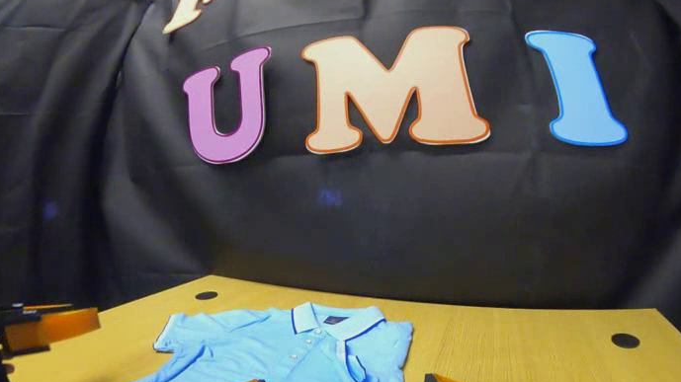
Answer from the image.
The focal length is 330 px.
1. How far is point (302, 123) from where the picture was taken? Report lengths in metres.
0.676 m.
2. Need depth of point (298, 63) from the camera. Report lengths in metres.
0.674 m.
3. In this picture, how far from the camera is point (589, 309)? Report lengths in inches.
17.7 in.
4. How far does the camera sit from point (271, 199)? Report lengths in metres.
0.715 m.
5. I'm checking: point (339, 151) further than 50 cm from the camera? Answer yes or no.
Yes.
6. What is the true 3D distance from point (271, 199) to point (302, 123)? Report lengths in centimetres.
20.9 cm.
